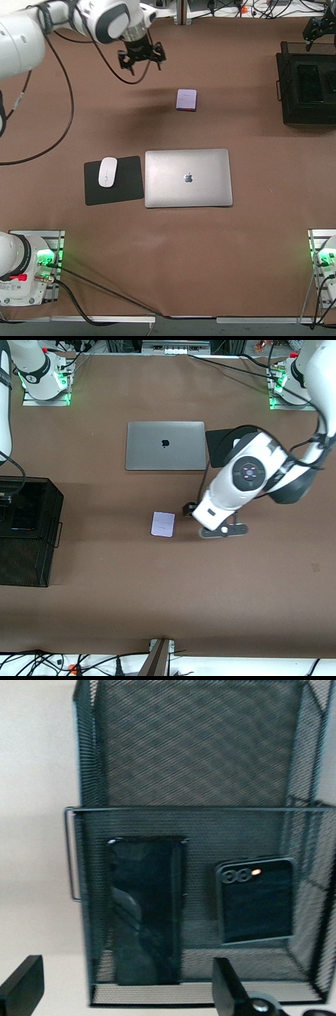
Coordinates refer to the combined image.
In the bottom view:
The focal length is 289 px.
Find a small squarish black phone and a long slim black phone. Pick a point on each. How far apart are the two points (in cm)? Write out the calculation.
Small squarish black phone: at (257, 901), depth: about 26.7 cm
Long slim black phone: at (145, 910), depth: about 27.5 cm
Difference in the image plane: about 10.4 cm
Depth difference = 27.5 - 26.7 = 0.8 cm
Straight-line distance = sqrt(difference in the image plane^2 + depth difference^2) = sqrt(10.4^2 + 0.8^2) = 10.4 cm
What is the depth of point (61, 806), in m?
0.377
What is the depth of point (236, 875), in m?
0.260
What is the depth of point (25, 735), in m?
0.351
